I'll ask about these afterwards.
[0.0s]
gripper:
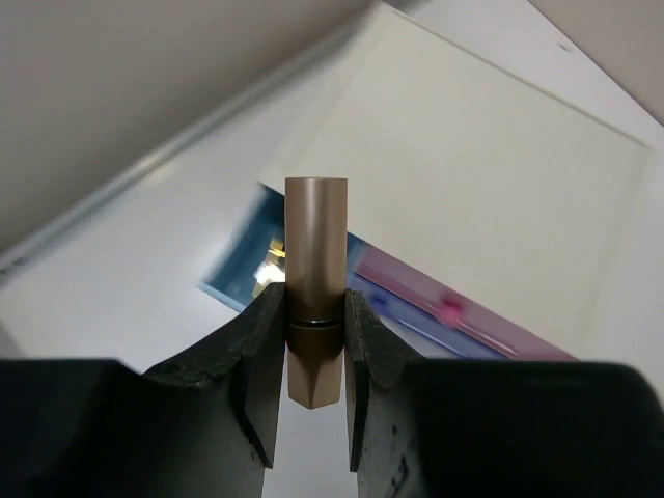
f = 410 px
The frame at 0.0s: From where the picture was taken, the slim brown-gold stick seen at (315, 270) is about 13.2 cm away.
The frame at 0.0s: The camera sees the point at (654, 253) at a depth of 45.7 cm.
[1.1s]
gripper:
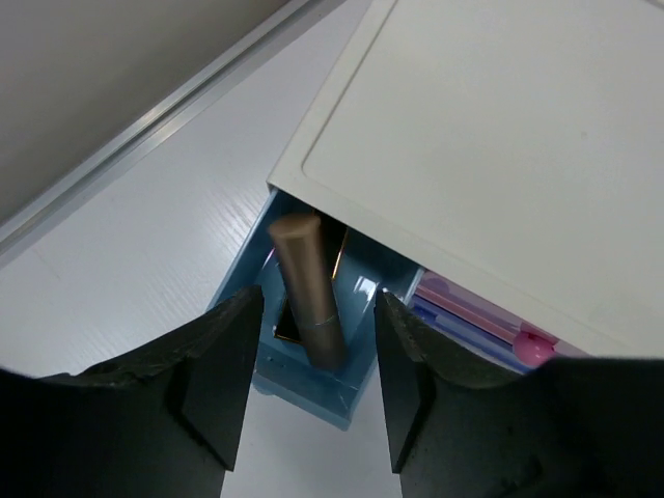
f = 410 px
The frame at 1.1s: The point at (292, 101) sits 34.3 cm from the camera.
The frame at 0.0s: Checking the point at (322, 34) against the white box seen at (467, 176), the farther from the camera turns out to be the point at (322, 34).
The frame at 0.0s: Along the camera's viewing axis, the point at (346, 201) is 13.3 cm out.
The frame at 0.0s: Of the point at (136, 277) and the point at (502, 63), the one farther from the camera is the point at (502, 63).
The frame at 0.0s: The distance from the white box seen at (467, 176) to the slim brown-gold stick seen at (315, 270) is 18.0 cm.
